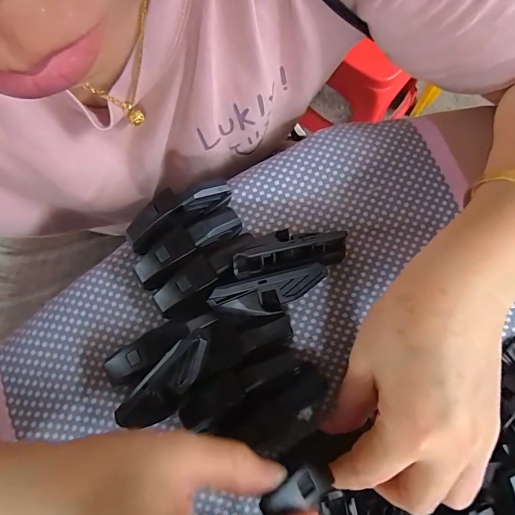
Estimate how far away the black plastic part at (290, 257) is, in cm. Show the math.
Endpoints: (232, 260), (345, 241)
Physical size ≈ 6.8 cm
Size in the image = sqrt((345 - 232)^2 + (260 - 241)^2) = 115 px
Focal length ≈ 380 px
Distance from the camera = focal length * physical size / size in the image = 380 * 6.8 / 115 = 22.5 cm
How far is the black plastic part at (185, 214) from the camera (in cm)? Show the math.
Endpoints: (128, 239), (223, 180)
Physical size ≈ 7.2 cm
Size in the image = sqrt((223 - 128)^2 + (239 - 180)^2) = 112 px
Distance from the camera = focal length * physical size / size in the image = 380 * 7.2 / 112 = 24.4 cm
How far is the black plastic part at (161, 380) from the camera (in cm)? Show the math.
Endpoints: (201, 334), (119, 426)
Physical size ≈ 6.6 cm
Size in the image = sqrt((201 - 119)^2 + (426 - 334)^2) = 123 px
Distance from the camera = focal length * physical size / size in the image = 380 * 6.6 / 123 = 20.4 cm
